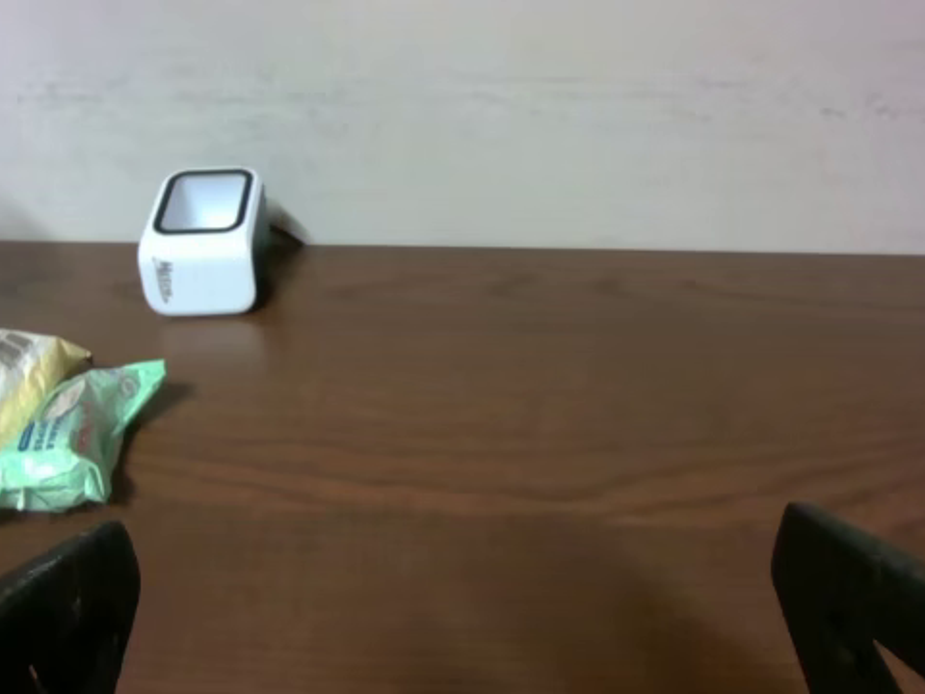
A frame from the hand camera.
**Counting pixel rows from the top of the image, which of the white barcode scanner at (x=207, y=232) or the green packet at (x=49, y=473) has the higher row index?**
The green packet

**If columns are counted from the image's right edge, is the green packet at (x=49, y=473)'s column number minus the white barcode scanner at (x=207, y=232)'s negative or positive?**
Positive

**From the camera's view, can you rule out the white barcode scanner at (x=207, y=232) being to the right of the green packet at (x=49, y=473)?**
No

**Suppose a laser rangefinder on the camera measures both. Which reflection returns sooner, the white barcode scanner at (x=207, y=232) or the green packet at (x=49, y=473)?**
The green packet

